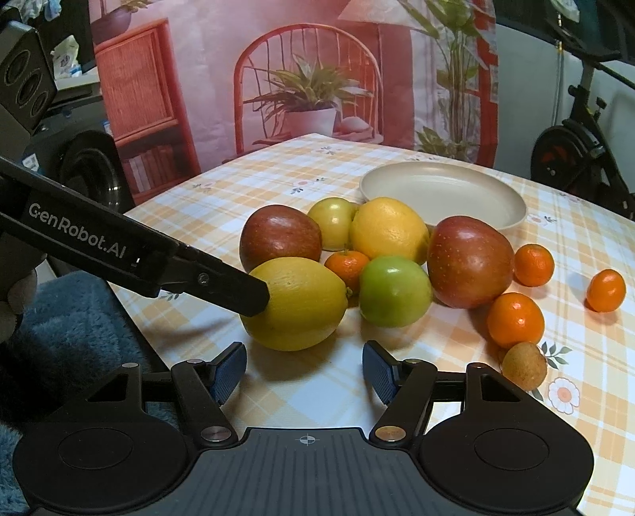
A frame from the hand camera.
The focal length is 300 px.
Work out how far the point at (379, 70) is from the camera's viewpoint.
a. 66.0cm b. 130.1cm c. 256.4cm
a

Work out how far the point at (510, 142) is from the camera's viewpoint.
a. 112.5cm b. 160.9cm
a

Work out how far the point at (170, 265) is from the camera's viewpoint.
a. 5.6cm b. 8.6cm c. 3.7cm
b

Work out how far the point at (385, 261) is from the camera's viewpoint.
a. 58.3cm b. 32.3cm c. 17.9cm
c

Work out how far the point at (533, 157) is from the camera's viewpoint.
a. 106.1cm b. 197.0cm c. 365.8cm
a

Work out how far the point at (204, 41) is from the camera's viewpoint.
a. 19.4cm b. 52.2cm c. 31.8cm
b

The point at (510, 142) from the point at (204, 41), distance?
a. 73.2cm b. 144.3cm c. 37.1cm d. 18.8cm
b

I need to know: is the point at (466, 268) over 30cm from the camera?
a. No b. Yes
a

